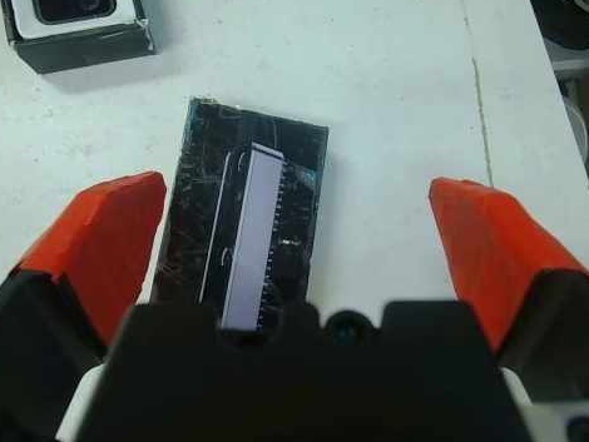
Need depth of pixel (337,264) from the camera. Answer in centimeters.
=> about 17.0 centimeters
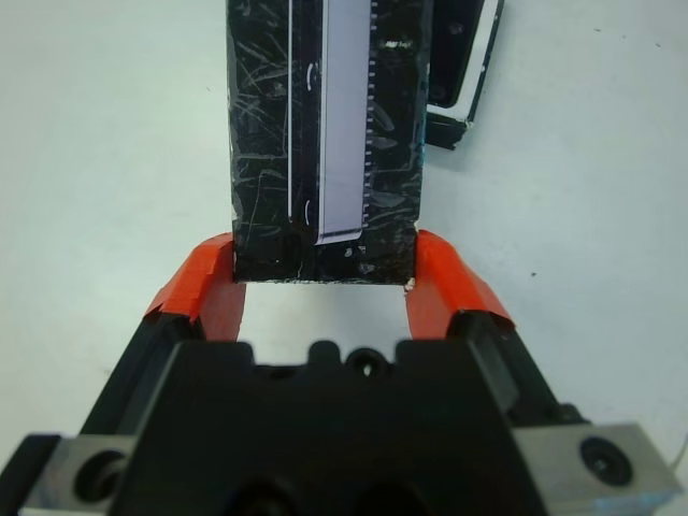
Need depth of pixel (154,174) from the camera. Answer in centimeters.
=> about 18.1 centimeters
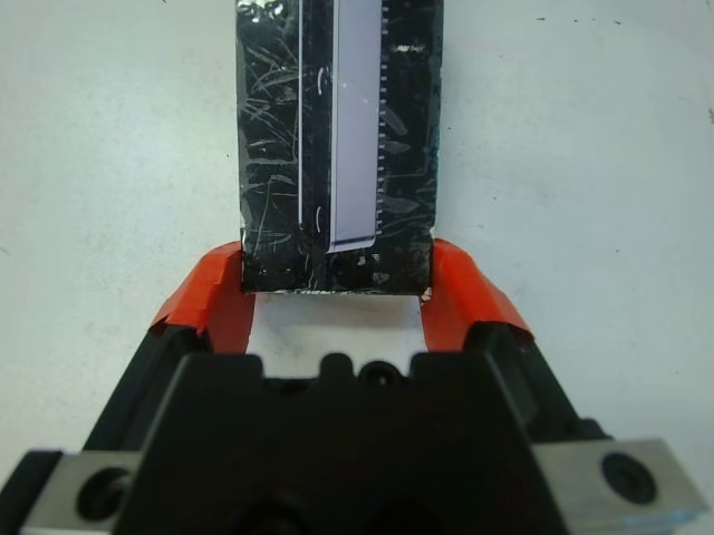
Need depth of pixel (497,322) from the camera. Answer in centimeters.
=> about 7.7 centimeters
